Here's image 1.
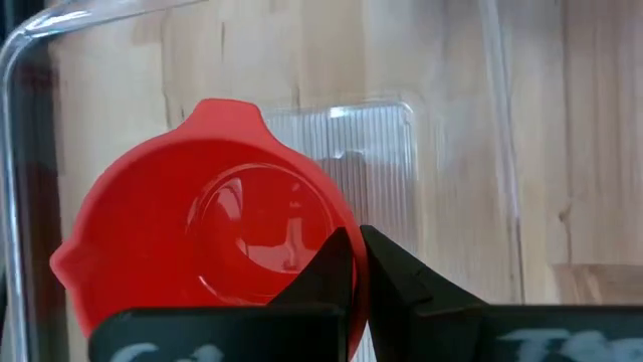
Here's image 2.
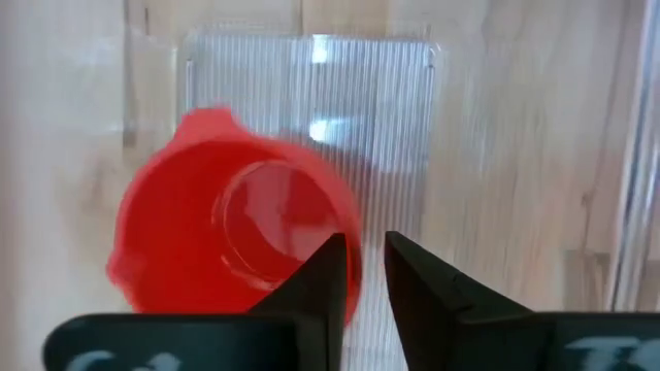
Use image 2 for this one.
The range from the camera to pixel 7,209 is 7.4 in.
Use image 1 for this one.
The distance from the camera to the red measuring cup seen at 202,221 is 5.1 in.
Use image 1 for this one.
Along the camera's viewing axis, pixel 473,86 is 6.6 in out.
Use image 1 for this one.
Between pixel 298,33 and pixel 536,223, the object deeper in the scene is pixel 298,33.
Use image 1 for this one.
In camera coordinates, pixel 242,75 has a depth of 7.8 in.
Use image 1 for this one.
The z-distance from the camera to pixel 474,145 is 6.7 in.
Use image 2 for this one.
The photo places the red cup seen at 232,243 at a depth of 5.9 in.
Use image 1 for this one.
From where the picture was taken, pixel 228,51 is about 7.9 in away.
